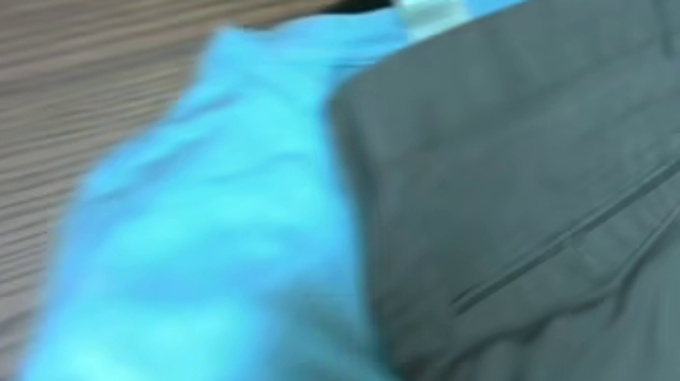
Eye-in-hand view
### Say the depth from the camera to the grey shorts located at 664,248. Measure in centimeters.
around 27.1 centimeters

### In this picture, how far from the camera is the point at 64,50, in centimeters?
around 28.7 centimeters

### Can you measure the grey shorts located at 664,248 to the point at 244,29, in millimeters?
around 204 millimeters

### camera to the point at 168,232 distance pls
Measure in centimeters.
around 25.0 centimeters

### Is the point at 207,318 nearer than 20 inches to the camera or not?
yes

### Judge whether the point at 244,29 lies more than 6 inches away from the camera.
yes

